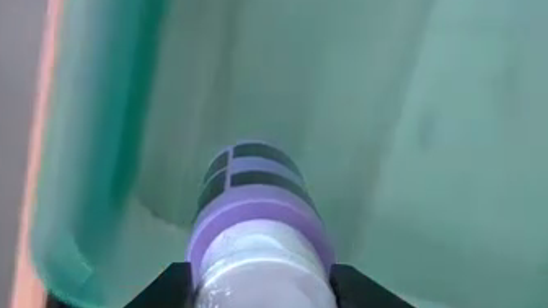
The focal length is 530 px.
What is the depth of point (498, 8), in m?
0.172
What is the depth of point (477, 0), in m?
0.173
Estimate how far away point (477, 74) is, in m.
0.178
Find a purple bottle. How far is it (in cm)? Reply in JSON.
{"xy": [260, 255], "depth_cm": 9.0}
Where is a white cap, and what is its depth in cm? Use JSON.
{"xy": [266, 303], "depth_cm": 9.0}
